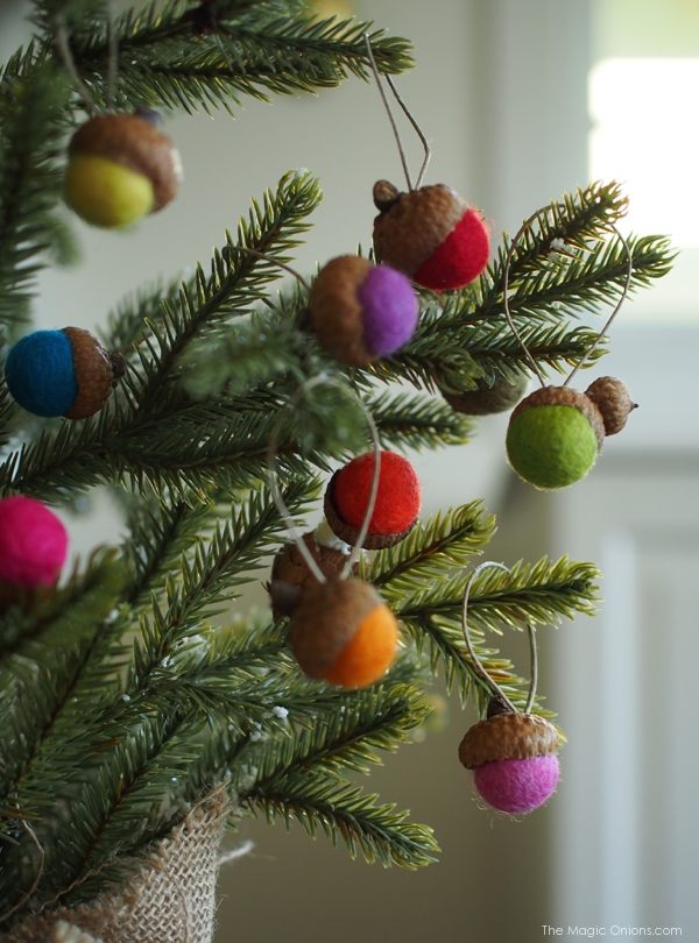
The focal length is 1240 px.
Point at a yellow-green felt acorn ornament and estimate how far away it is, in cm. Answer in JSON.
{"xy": [121, 169], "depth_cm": 24.2}
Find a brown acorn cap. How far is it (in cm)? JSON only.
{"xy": [133, 150], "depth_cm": 24.2}
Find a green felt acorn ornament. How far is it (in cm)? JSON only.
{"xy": [564, 411], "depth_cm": 27.9}
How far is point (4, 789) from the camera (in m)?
0.270
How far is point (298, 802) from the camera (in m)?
0.326
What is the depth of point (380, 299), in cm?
24.4
